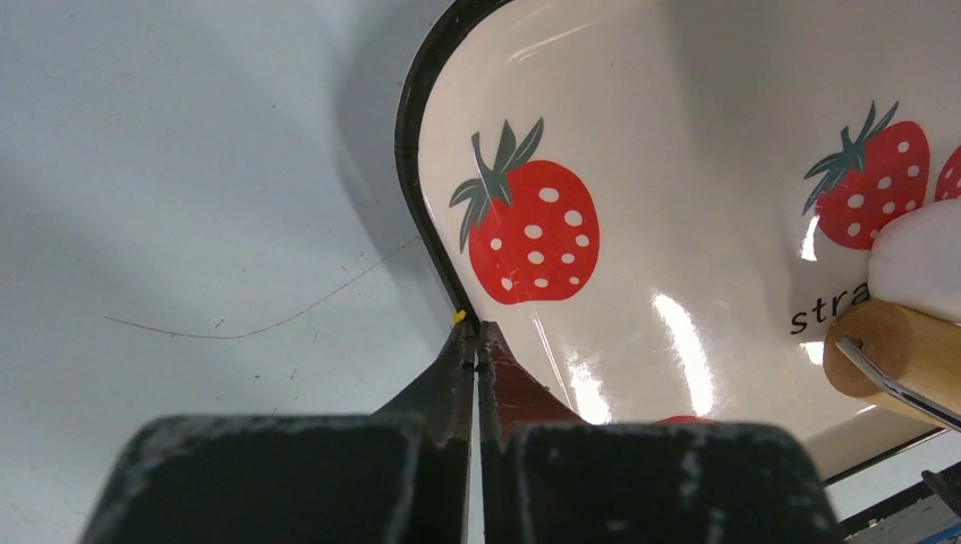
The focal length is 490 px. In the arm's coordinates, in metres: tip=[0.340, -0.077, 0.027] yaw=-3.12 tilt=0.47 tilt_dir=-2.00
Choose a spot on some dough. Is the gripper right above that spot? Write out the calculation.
Dough: at (916, 252)
Spot straight below the gripper: (470, 313)
Gap right in the image ≈ 0.159 m
Gap up in the image ≈ 0.013 m
Image right, in the arm's axes = (cos(yaw), sin(yaw)) = (cos(-3.12), sin(-3.12)) = (-1.000, -0.022)
Image up, in the arm's axes = (-sin(yaw), cos(yaw)) = (0.022, -1.000)
Move = gap right × image right + gap up × image up = 0.159 × (-1.000, -0.022) + 0.013 × (0.022, -1.000) = (-0.159, -0.016) m
Target = tip + move = (0.340, -0.077) + (-0.159, -0.016) = (0.181, -0.093) m
Distance to move = √((-0.159)² + (-0.016)²) = 0.160 m
Lined up (within 0.02 m)? 0.160 ≥ 0.02, so no
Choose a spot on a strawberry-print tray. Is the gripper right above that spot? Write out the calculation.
Strawberry-print tray: at (665, 153)
Spot straight below the gripper: (470, 313)
Gap right in the image ≈ 0.063 m
Gap up in the image ≈ 0.050 m
Image right, in the arm's axes = (cos(yaw), sin(yaw)) = (cos(-3.12), sin(-3.12)) = (-1.000, -0.022)
Image up, in the arm's axes = (-sin(yaw), cos(yaw)) = (0.022, -1.000)
Move = gap right × image right + gap up × image up = 0.063 × (-1.000, -0.022) + 0.050 × (0.022, -1.000) = (-0.062, -0.051) m
Target = tip + move = (0.340, -0.077) + (-0.062, -0.051) = (0.278, -0.128) m
Distance to move = √((-0.062)² + (-0.051)²) = 0.080 m
Lined up (within 0.02 m)? 0.080 ≥ 0.02, so no
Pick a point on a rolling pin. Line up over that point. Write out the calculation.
Rolling pin: at (906, 339)
Spot straight below the gripper: (470, 313)
Gap right in the image ≈ 0.157 m
Gap up in the image ≈ -0.017 m
Image right, in the arm's axes = (cos(yaw), sin(yaw)) = (cos(-3.12), sin(-3.12)) = (-1.000, -0.022)
Image up, in the arm's axes = (-sin(yaw), cos(yaw)) = (0.022, -1.000)
Move = gap right × image right + gap up × image up = 0.157 × (-1.000, -0.022) + (-0.017) × (0.022, -1.000) = (-0.157, 0.014) m
Target = tip + move = (0.340, -0.077) + (-0.157, 0.014) = (0.183, -0.063) m
Distance to move = √((-0.157)² + 0.014²) = 0.158 m
Already lined up (within 0.02 m)? 0.158 ≥ 0.02, so no
